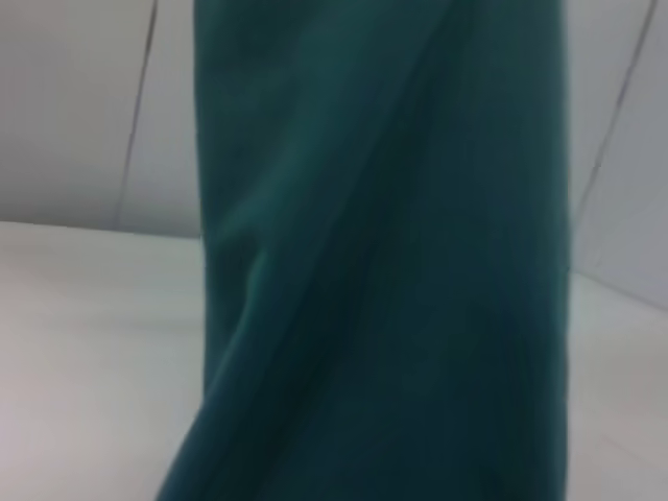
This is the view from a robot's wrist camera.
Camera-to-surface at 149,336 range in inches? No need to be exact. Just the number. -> 17
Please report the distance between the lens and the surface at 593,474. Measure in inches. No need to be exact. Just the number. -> 17
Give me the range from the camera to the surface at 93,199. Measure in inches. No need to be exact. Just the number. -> 27
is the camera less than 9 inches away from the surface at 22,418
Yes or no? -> No
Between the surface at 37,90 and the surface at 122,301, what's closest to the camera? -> surface at 122,301
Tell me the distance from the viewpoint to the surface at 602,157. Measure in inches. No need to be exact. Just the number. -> 45
